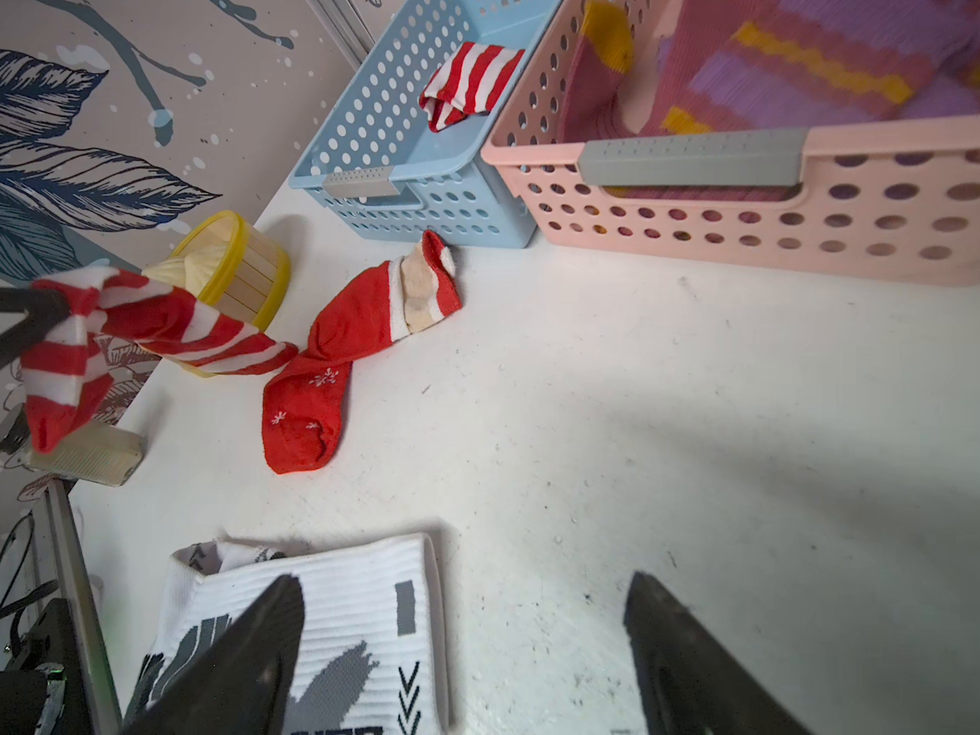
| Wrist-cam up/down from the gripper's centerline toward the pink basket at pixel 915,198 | up |
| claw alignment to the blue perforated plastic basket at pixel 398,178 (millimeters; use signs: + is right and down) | (-40, -63) |
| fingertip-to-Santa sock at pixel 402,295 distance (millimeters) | 255 |
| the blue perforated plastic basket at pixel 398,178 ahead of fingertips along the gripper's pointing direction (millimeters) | 210 |
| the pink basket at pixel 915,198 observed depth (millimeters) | 141 |
